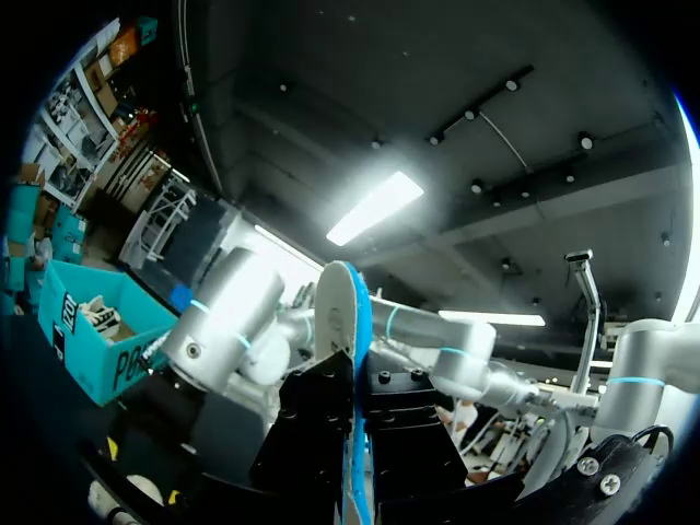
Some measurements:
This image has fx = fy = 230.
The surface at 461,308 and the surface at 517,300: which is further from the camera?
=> the surface at 461,308
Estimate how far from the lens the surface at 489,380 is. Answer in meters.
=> ~0.44 m
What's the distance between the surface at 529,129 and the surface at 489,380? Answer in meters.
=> ~1.75 m
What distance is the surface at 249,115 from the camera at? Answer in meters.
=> ~2.24 m
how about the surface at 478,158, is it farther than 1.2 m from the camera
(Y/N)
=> Y
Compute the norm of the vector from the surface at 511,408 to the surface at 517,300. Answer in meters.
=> ~3.29 m
